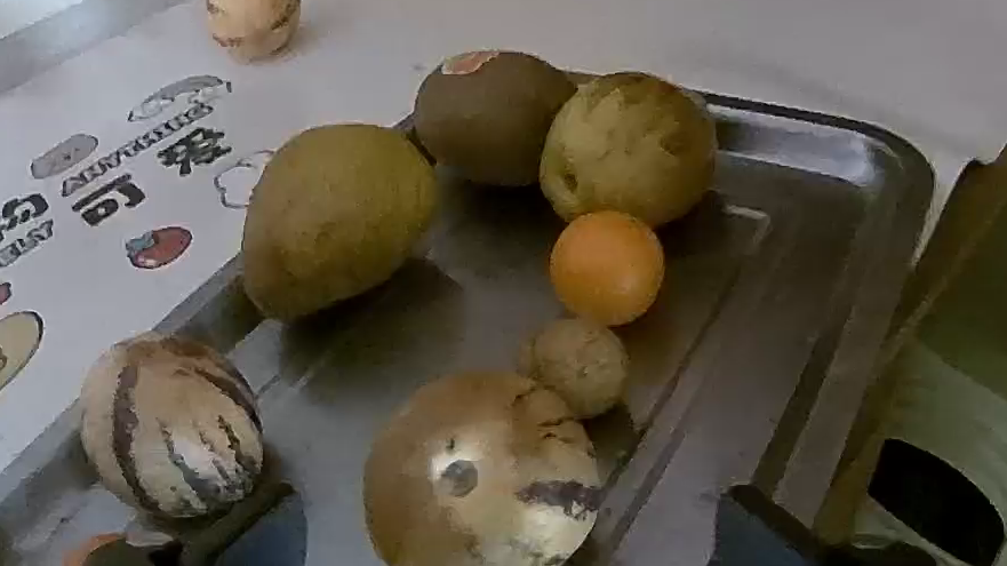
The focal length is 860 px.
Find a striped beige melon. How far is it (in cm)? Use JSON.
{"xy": [167, 413], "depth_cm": 19.7}
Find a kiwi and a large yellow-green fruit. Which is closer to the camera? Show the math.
Kiwi: pixel (485, 108), depth: about 28.4 cm
Large yellow-green fruit: pixel (344, 201), depth: about 24.8 cm
Comparison: 24.8 < 28.4
Closer: large yellow-green fruit
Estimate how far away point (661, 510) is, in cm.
20.1
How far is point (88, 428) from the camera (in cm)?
20.1
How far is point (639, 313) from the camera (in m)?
0.24
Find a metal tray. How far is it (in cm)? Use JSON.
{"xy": [751, 356], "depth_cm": 23.4}
